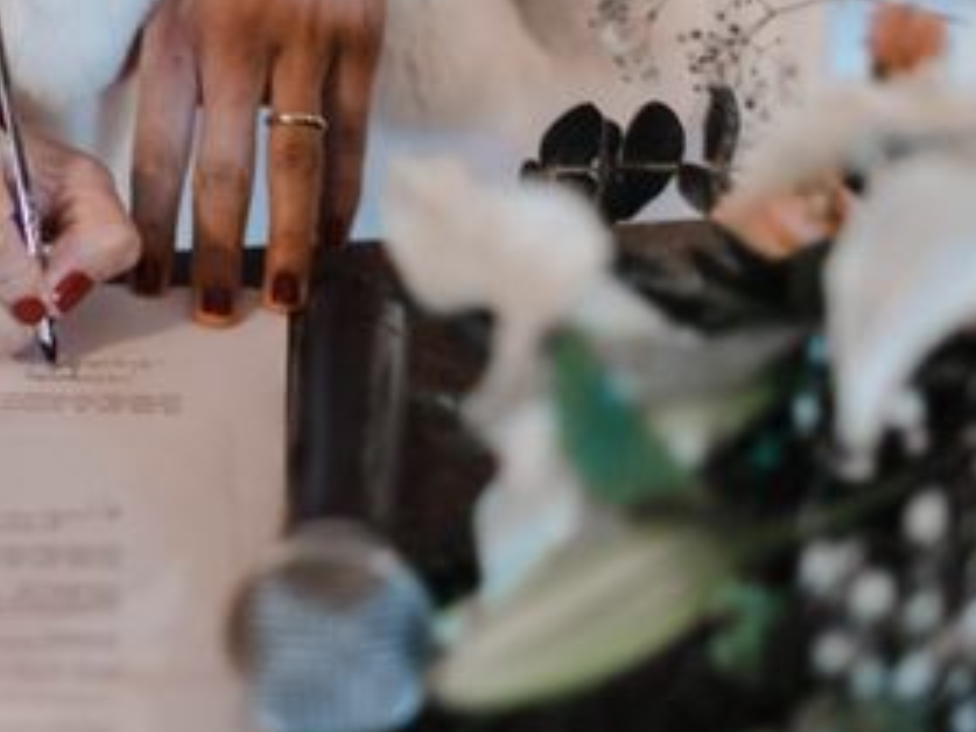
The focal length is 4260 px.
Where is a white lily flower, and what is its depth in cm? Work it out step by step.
Pixel: (529, 302)
Opposite edges: (449, 159), (592, 513)
Size in pixels = sqrt((592 - 449)^2 + (513 - 159)^2) = 382 px
Physical size: about 7.6 cm
Distance from the camera = focal length * physical size / size in pixels = 4260 * 7.6 / 382 = 84.8 cm
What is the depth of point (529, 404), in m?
0.846
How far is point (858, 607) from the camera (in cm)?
87.1
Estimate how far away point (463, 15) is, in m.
1.343
